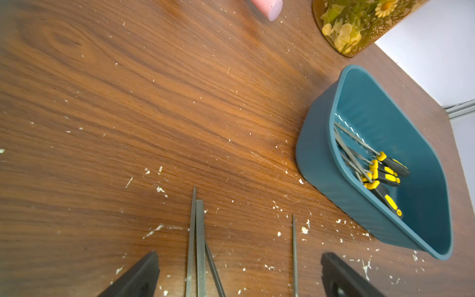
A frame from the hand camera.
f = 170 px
Before grasping the teal storage box seen at (316, 154), what lateral and vertical alignment move is needed? Answer: 8.6 cm to the right and 1.2 cm up
If I'm looking through this camera, how far away is the teal storage box seen at (316, 154)? Answer: 18.1 cm
